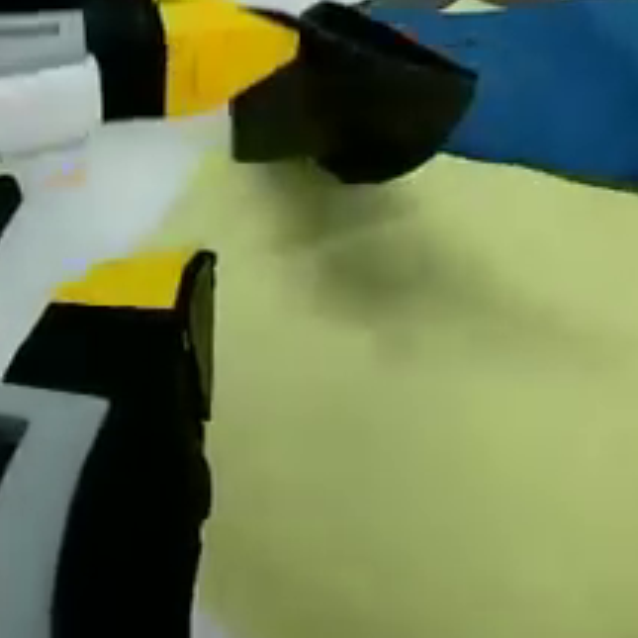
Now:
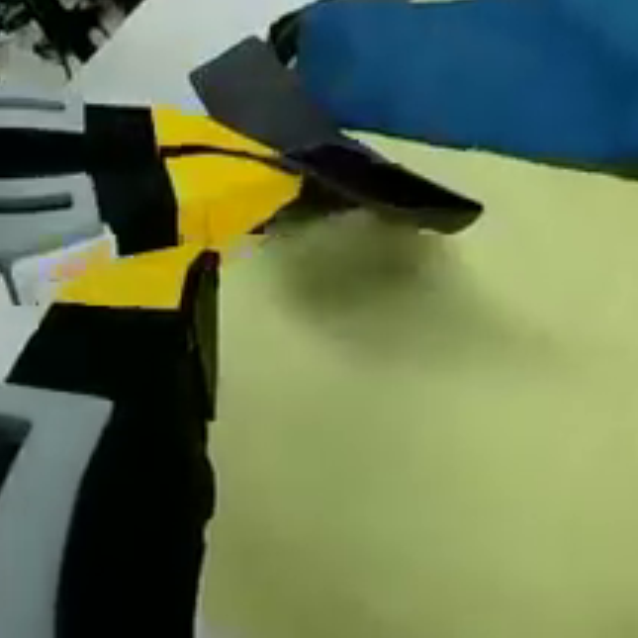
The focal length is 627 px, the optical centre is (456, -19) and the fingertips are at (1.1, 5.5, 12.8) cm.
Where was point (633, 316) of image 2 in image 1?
out of view
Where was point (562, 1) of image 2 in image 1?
[594, 18]
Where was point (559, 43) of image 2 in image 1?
[590, 60]
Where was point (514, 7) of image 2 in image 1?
[547, 22]
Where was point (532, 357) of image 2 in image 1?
[548, 369]
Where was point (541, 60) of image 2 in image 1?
[572, 77]
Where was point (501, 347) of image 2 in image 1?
[516, 357]
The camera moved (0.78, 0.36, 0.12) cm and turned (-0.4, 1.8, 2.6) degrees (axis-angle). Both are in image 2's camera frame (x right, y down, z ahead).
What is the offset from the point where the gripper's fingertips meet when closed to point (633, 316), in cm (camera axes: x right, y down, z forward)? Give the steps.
Match in image 1: out of view, so can't triangulate
Depth ≈ 19.8 cm
Right of the camera ≈ 6.4 cm
Down from the camera ≈ 12.2 cm
From the fingertips = (right, down, depth) - fingertips = (6.4, 12.2, 19.8) - (1.1, 5.5, 12.8) = (5.3, 6.7, 7.0) cm
Between the fingers? no
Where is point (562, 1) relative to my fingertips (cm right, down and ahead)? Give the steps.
Match in image 1: (594, 18)
Lens distortion: too large to triangulate
Depth ≈ 34.6 cm
Right of the camera = (x - centre x) × depth / focal length = (562 - 456) × 34.6 / 627 = 5.8 cm
Down from the camera = (y - centre y) × depth / focal length = (1 - (-19)) × 34.6 / 627 = 1.1 cm
From the fingertips = (right, down, depth) - fingertips = (5.8, 1.1, 34.6) - (1.1, 5.5, 12.8) = (4.7, -4.4, 21.8) cm
Between the fingers? no
